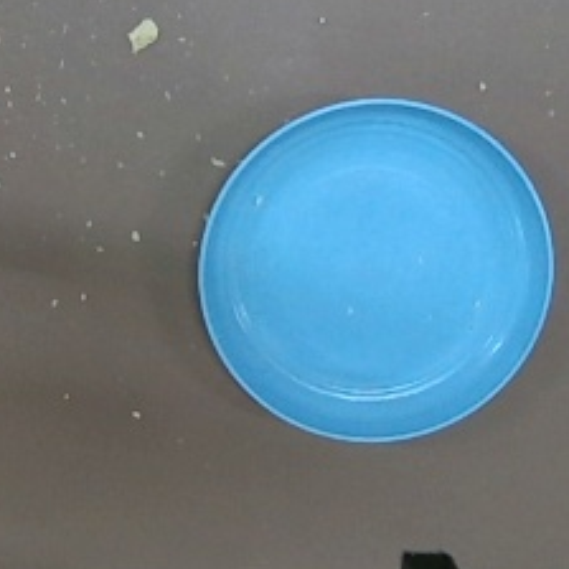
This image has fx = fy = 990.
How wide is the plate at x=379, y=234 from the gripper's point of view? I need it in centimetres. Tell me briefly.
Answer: The width of the plate at x=379, y=234 is 19.8 centimetres.
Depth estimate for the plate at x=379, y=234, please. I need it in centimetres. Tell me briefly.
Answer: Seen from the camera, the plate at x=379, y=234 lies at a depth of 56.7 centimetres.
